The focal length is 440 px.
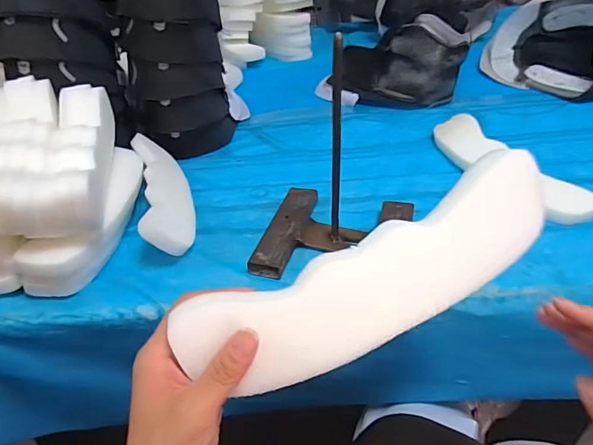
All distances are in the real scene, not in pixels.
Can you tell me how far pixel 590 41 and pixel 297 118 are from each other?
1.968ft

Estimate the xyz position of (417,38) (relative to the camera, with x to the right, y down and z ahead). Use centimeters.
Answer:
(21.5, -33.2, 81.1)

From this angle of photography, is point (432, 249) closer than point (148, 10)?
Yes

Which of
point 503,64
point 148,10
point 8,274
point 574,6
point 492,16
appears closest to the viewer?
point 8,274

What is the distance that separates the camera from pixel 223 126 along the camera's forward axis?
771mm

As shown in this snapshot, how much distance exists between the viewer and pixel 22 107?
0.548 meters

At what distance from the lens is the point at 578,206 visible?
579 millimetres

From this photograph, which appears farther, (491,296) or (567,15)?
(567,15)

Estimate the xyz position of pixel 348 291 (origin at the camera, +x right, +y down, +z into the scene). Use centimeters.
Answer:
(3.3, 4.4, 28.5)

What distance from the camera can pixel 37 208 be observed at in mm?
419

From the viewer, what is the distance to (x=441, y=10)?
1.110m

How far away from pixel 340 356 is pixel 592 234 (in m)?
0.420

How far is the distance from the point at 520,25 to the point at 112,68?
2.695ft

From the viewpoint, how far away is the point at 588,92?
0.846 metres

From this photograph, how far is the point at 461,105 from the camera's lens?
2.887 ft

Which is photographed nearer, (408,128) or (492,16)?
(408,128)

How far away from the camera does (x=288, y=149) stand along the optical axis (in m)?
0.770

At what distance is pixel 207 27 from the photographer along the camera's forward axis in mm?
644

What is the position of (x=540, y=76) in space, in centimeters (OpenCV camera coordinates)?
(48.8, -29.4, 92.9)

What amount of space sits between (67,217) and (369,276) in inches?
12.54

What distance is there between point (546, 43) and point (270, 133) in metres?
0.600

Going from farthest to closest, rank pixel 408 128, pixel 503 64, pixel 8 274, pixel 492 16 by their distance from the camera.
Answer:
pixel 492 16 > pixel 503 64 > pixel 408 128 > pixel 8 274

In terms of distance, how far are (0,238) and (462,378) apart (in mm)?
543
